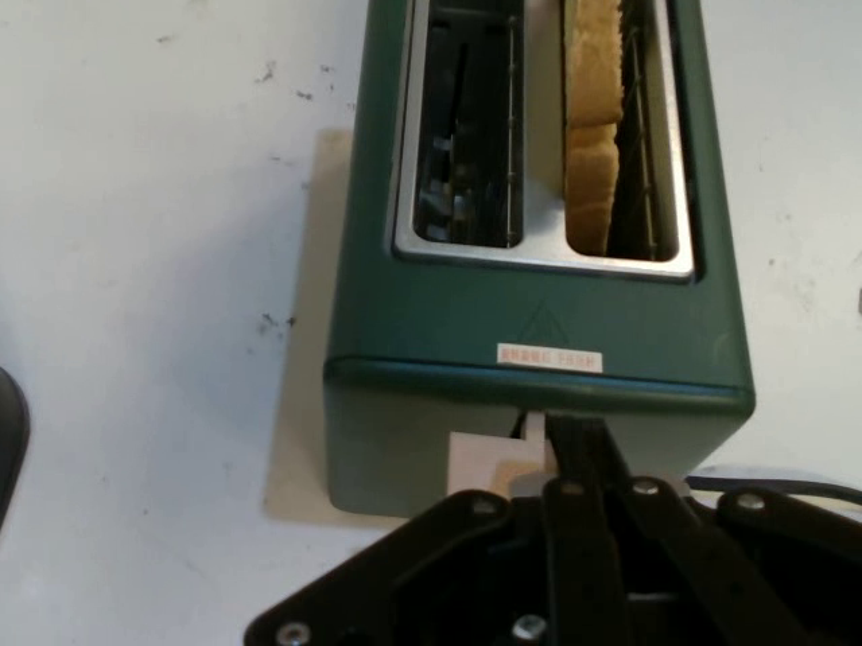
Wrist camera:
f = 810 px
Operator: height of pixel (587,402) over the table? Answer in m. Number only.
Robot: 0.154
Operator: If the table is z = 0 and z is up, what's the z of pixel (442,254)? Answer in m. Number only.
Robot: 0.160
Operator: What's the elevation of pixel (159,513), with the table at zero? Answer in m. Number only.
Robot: 0.000
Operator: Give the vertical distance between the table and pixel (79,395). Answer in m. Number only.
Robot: 0.000
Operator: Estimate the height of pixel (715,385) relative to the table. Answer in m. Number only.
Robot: 0.157
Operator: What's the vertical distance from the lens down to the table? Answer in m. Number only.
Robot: 0.368
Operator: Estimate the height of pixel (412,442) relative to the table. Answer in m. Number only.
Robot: 0.111
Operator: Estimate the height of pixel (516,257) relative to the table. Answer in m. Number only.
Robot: 0.160
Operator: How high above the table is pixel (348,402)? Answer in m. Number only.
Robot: 0.142
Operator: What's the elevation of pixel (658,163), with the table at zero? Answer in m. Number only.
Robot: 0.152
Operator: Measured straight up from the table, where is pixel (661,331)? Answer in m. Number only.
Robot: 0.159
